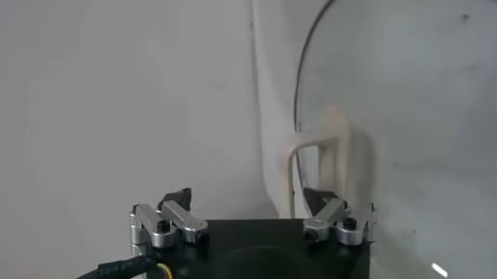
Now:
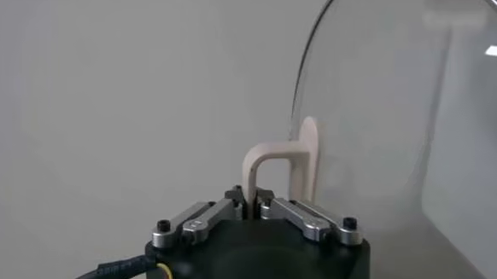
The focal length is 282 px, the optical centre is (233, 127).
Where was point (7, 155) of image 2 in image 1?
out of view
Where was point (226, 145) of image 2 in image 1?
[42, 151]
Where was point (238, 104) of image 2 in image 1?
[44, 103]
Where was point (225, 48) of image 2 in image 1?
[11, 39]
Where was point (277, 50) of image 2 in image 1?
[73, 38]
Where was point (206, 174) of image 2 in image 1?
[26, 188]
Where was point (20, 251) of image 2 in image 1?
out of view
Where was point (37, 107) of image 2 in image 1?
out of view
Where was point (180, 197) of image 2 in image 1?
[1, 220]
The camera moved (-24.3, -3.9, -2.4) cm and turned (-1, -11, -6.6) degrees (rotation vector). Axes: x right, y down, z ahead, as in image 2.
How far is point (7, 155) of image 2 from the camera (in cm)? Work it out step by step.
Match in image 1: out of view, so can't triangulate
Estimated depth ≈ 67.1 cm
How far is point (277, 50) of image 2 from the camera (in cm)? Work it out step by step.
Match in image 1: (73, 38)
Lens distortion: small
Without the rotation = (73, 38) rotated by (1, 11, 6.6) degrees = (148, 26)
Disparity in x = 148 − 277 = -129 px
Pixels from centre = 148 − 233 = -85 px
Depth = (focal length × move right − pixels from centre × move ahead) ÷ disparity = (282 × (-24.3) − (-85) × (-2.4)) ÷ (-129) = (-6852.6 − 204) ÷ (-129) = -7056.6 ÷ (-129) = 54.7 cm
